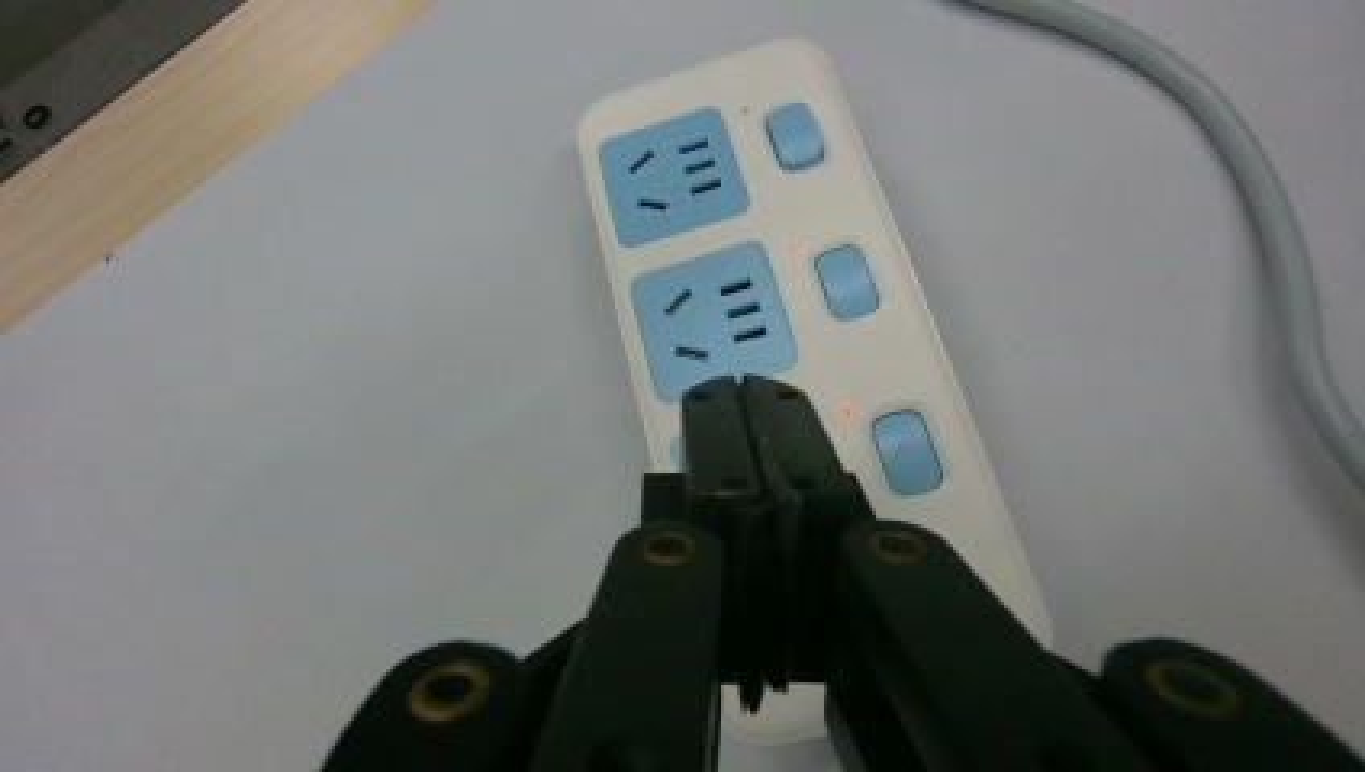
<question>Quick check: width of the switch?
Options: 0.012 metres | 0.047 metres | 0.023 metres | 0.093 metres</question>
<answer>0.012 metres</answer>
<question>Actual length of the switch, please.</question>
<answer>0.018 metres</answer>
<question>Depth reading at the white power strip?
Options: 0.045 metres | 0.161 metres | 0.085 metres | 0.024 metres</question>
<answer>0.161 metres</answer>
<question>Quick one: depth of the switch?
Options: 0.232 metres | 0.354 metres | 0.099 metres | 0.152 metres</question>
<answer>0.152 metres</answer>
